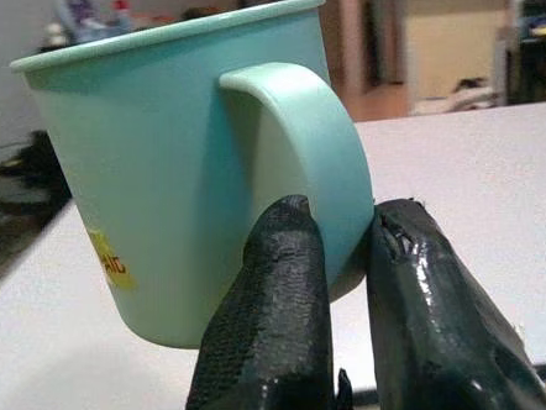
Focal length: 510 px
### For the surface at [226, 175] and the surface at [419, 224], whose distance to the camera is larger?
surface at [226, 175]

### Judging by depth only, is the surface at [277, 147] nearer to the viewer than the surface at [126, 250]? Yes or no?
Yes.

### camera to the surface at [431, 224] distance pls
[inches] No need to be exact. Number only.
3

### camera to the surface at [321, 153] distance pls
[inches] No need to be exact. Number only.
4

### In this picture, how far from the camera is the surface at [398, 220]? [inches] No need to be exact. Number only.
3

### Checking: how far is the surface at [226, 175] from the surface at [398, 220]? [inches] No need to be exact. Number only.
2

